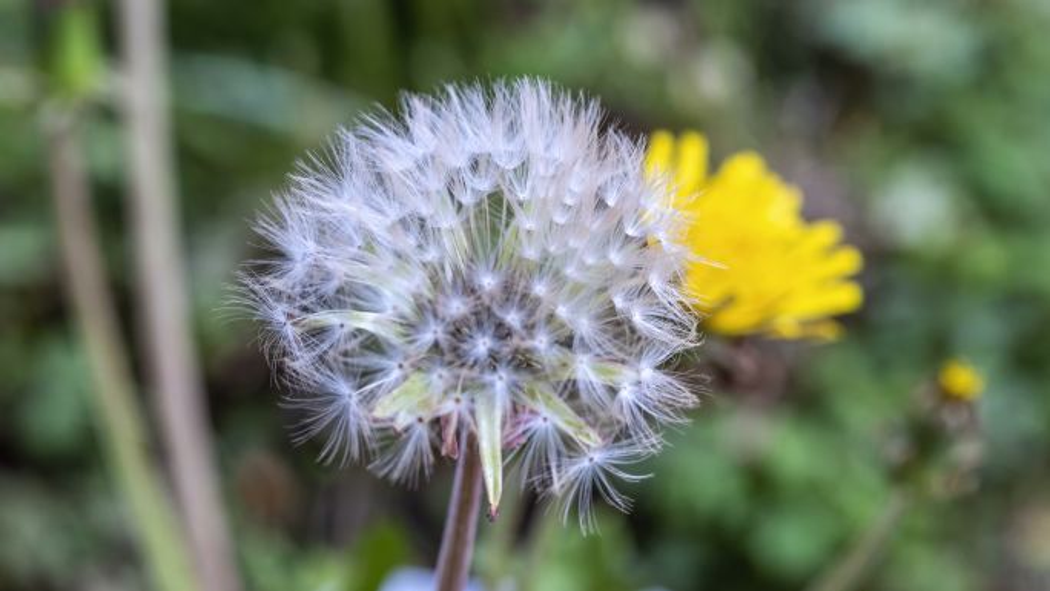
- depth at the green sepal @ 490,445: 0.170 meters.
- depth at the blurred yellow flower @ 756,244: 0.225 meters.
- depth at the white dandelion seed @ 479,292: 0.180 meters.
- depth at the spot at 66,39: 0.265 meters.
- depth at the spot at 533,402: 0.176 meters.
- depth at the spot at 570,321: 0.180 meters.
